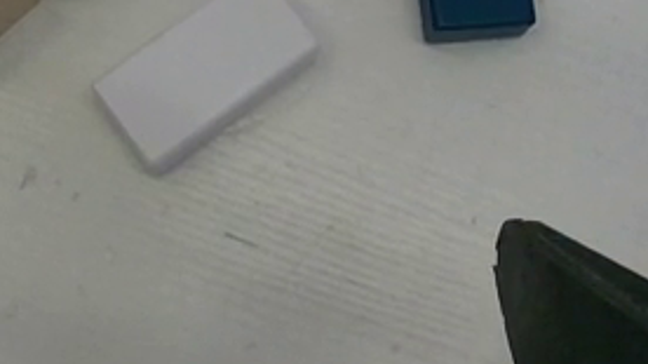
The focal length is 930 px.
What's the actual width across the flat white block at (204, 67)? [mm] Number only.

32

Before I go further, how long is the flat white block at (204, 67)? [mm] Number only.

59

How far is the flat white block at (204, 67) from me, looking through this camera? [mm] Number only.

258

